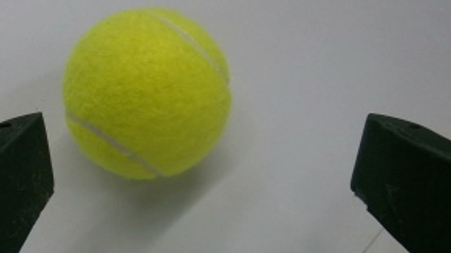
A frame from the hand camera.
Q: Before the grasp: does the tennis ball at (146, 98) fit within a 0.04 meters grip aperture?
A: no
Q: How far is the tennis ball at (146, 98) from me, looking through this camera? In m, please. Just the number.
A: 0.106
